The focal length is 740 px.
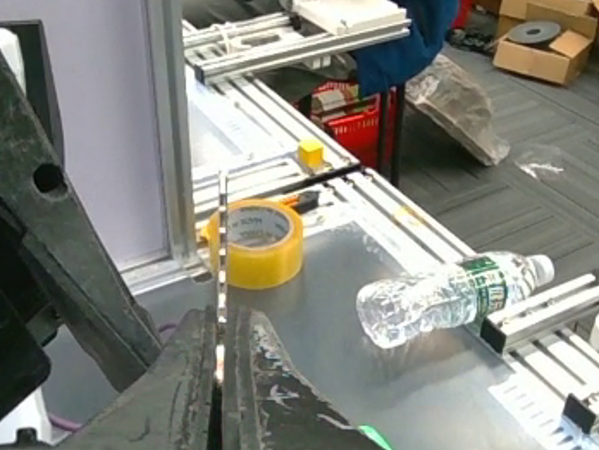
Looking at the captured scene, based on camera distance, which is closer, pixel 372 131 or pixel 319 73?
pixel 319 73

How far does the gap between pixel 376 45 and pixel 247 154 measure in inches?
21.22

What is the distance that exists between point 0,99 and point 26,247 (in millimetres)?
33

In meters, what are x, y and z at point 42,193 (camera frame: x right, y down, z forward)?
(-0.060, -0.007, 0.167)

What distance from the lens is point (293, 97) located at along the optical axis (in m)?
1.380

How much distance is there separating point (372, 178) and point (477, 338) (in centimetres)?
30.1

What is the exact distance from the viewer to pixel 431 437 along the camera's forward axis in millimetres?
658

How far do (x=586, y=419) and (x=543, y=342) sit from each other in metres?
0.108

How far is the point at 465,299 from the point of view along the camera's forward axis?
2.411 ft

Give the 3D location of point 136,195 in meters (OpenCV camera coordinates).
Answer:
(-0.176, -0.031, 0.788)

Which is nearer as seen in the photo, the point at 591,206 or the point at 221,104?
the point at 221,104

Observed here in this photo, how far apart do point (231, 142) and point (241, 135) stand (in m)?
0.026

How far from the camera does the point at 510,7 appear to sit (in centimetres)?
330.3

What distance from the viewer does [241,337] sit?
121 millimetres

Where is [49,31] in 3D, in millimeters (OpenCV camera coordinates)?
(-226, -173, 650)

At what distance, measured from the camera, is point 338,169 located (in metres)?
1.006

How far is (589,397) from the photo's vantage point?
26.16 inches

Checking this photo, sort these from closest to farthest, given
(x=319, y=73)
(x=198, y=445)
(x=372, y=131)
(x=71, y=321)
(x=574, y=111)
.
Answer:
(x=198, y=445)
(x=71, y=321)
(x=319, y=73)
(x=372, y=131)
(x=574, y=111)

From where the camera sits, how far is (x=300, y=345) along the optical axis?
73.8cm

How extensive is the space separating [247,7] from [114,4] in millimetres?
765

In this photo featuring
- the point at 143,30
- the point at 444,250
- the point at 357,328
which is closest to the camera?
the point at 143,30

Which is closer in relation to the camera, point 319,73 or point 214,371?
point 214,371

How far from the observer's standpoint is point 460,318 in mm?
740
